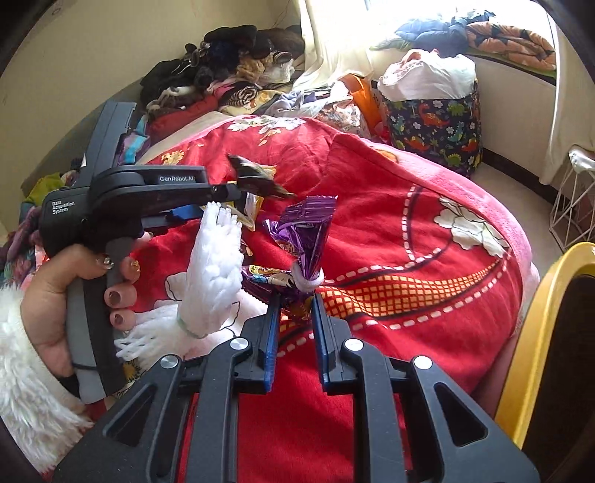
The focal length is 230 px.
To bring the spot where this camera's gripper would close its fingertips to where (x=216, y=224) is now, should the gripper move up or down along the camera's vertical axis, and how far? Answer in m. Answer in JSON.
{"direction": "up", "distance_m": 0.049}

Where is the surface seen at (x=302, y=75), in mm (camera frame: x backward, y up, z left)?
(-1272, 1173, -45)

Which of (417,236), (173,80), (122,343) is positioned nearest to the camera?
(122,343)

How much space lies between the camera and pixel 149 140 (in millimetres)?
1064

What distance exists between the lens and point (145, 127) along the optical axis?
1064 millimetres

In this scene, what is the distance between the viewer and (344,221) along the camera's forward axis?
0.659ft

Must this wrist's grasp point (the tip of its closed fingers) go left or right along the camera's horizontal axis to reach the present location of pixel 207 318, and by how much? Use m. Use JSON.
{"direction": "left", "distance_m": 0.055}

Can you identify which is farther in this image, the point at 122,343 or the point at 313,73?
the point at 313,73

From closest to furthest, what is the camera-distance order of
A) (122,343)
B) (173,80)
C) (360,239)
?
(122,343) → (360,239) → (173,80)

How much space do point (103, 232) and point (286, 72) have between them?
5.418ft

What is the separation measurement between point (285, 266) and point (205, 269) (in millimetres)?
64

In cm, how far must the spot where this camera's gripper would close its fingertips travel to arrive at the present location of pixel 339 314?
2.6

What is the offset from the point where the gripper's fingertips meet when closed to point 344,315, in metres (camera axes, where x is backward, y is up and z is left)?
(-0.002, -0.006, -0.028)

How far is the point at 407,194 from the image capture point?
0.607ft

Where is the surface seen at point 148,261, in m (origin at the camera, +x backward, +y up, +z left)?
(-0.202, -0.018, 0.153)

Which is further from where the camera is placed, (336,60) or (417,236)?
(336,60)

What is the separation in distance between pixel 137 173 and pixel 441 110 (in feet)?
3.34

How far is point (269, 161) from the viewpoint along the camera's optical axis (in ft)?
0.95

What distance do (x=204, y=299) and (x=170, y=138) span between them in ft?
4.18

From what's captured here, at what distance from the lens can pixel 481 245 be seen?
5.44 inches

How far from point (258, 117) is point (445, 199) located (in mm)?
575

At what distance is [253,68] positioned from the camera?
118.0cm

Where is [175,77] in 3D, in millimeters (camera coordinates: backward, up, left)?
(-1125, 1179, 851)

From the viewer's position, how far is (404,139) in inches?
36.94

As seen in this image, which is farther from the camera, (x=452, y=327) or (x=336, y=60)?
(x=336, y=60)

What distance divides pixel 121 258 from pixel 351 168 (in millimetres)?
216

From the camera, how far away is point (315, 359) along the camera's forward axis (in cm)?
11.9
